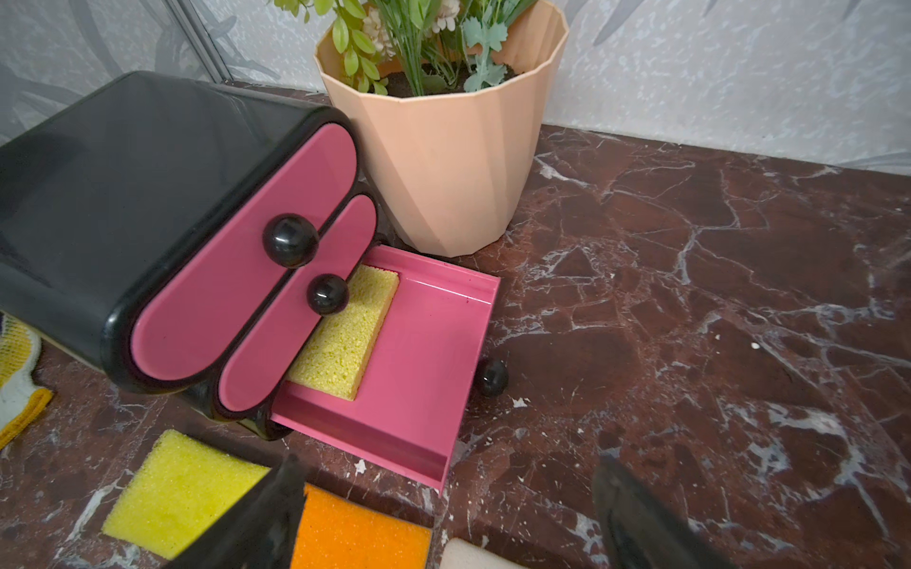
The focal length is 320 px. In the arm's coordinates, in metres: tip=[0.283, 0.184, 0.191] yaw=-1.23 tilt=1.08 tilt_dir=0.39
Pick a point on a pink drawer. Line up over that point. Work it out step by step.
Pink drawer: at (420, 385)
Going straight down, the gripper lands at: (469, 507)
Error right in the image ≈ -0.040 m
Error up in the image ≈ 0.084 m
Image right, in the arm's axes = (cos(yaw), sin(yaw)) = (cos(-1.23), sin(-1.23)) = (0.334, -0.942)
Image up, in the arm's axes = (-sin(yaw), cos(yaw)) = (0.942, 0.334)
Move = error right × image right + error up × image up = -0.040 × (0.334, -0.942) + 0.084 × (0.942, 0.334) = (0.066, 0.066) m
Goal = tip + move = (0.283, 0.184) + (0.066, 0.066) = (0.349, 0.250) m
Distance to move = √(0.066² + 0.066²) = 0.093 m
Lined up to begin with (within 0.02 m)? 0.093 ≥ 0.02, so no
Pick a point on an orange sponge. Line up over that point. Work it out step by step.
Orange sponge: at (354, 536)
Going straight down, the gripper lands at: (469, 507)
Error right in the image ≈ -0.081 m
Error up in the image ≈ -0.018 m
Image right, in the arm's axes = (cos(yaw), sin(yaw)) = (cos(-1.23), sin(-1.23)) = (0.334, -0.942)
Image up, in the arm's axes = (-sin(yaw), cos(yaw)) = (0.942, 0.334)
Move = error right × image right + error up × image up = -0.081 × (0.334, -0.942) + (-0.018) × (0.942, 0.334) = (-0.044, 0.070) m
Goal = tip + move = (0.283, 0.184) + (-0.044, 0.070) = (0.239, 0.254) m
Distance to move = √((-0.044)² + 0.070²) = 0.083 m
Lined up to begin with (within 0.02 m)? 0.083 ≥ 0.02, so no
